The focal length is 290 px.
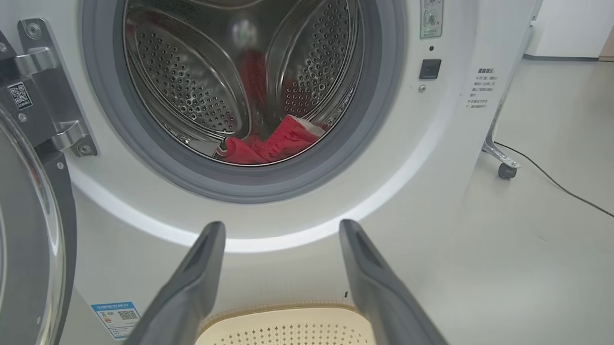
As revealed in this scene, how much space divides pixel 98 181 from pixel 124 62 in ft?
0.50

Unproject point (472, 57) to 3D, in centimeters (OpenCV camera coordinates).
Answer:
(17.8, -12.4, 33.7)

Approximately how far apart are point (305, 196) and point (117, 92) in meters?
0.26

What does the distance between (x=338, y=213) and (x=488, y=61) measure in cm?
25.4

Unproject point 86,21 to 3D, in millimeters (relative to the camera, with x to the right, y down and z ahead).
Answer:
(-208, -145, 261)

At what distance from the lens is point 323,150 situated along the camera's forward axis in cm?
40.0

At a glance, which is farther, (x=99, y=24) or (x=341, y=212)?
(x=341, y=212)

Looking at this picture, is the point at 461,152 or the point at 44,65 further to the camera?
the point at 461,152

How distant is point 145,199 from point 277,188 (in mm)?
178

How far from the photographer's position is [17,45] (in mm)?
236

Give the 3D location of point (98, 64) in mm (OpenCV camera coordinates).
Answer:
(-213, -113, 284)

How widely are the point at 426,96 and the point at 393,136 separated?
58mm

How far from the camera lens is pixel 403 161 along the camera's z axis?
0.41m

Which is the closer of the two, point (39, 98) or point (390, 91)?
point (39, 98)

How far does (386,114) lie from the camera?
0.37 meters

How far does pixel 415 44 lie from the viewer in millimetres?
327

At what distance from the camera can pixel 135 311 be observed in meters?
0.43

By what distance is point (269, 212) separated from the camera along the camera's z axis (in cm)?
41.9

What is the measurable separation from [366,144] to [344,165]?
4.0 centimetres

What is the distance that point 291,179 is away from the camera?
15.66 inches

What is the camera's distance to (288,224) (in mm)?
430
